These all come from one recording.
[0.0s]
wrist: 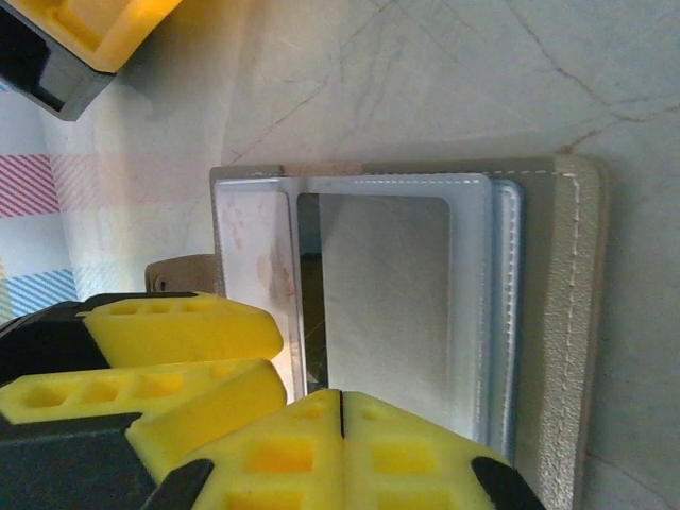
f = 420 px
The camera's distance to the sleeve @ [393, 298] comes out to 11.1cm.
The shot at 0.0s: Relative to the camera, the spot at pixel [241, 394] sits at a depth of 10.1cm.
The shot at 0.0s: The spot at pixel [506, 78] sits 8.5cm from the camera.
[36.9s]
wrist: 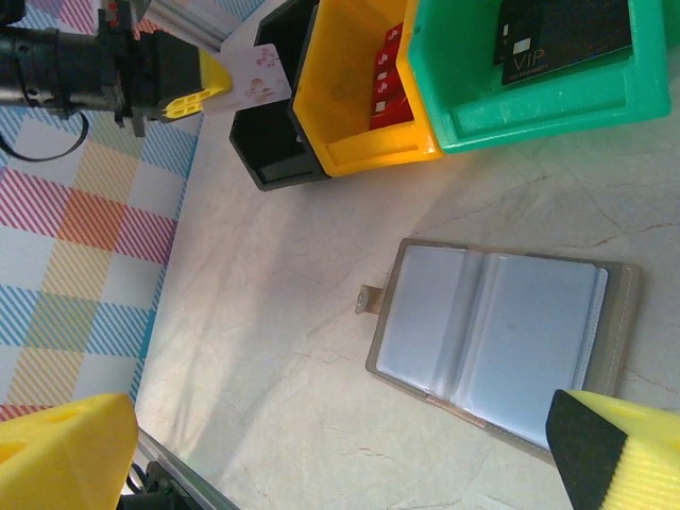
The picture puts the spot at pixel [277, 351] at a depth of 41.1cm.
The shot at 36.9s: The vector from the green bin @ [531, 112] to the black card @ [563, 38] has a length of 6.9cm.
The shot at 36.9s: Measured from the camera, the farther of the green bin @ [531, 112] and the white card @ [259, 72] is the white card.
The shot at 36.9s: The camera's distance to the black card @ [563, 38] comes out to 25.4cm.
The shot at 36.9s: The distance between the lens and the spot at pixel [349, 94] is 36.9cm.
